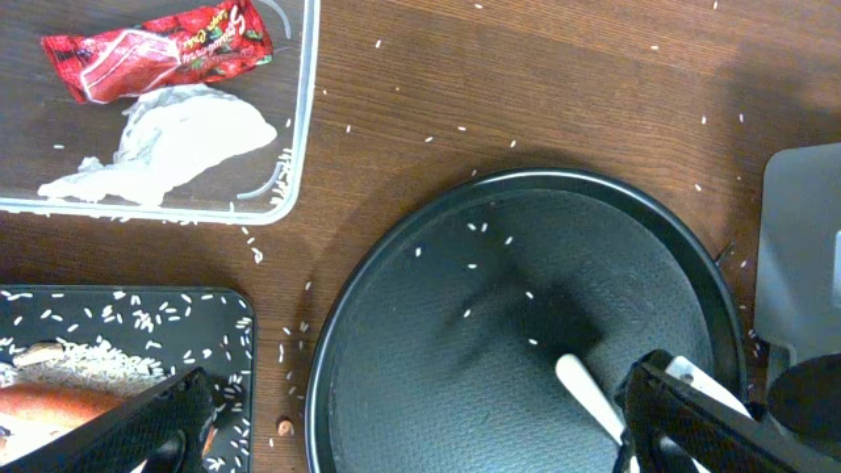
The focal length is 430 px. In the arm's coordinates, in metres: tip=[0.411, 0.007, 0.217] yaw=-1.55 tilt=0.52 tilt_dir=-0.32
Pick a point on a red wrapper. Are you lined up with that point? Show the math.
Red wrapper: at (203, 45)
Spot straight below the gripper: (362, 291)
Error right in the image ≈ -0.111 m
Error up in the image ≈ 0.166 m
Image right, in the arm's axes = (cos(yaw), sin(yaw)) = (cos(-1.55), sin(-1.55)) = (0.021, -1.000)
Image up, in the arm's axes = (-sin(yaw), cos(yaw)) = (1.000, 0.021)
Move = error right * image right + error up * image up = -0.111 * (0.021, -1.000) + 0.166 * (1.000, 0.021) = (0.164, 0.114) m
New position = tip + move = (0.411, 0.007) + (0.164, 0.114) = (0.575, 0.121) m
Distance to move = sqrt(0.164^2 + 0.114^2) = 0.200 m
Lined up (within 0.02 m)? 0.200 >= 0.02, so no
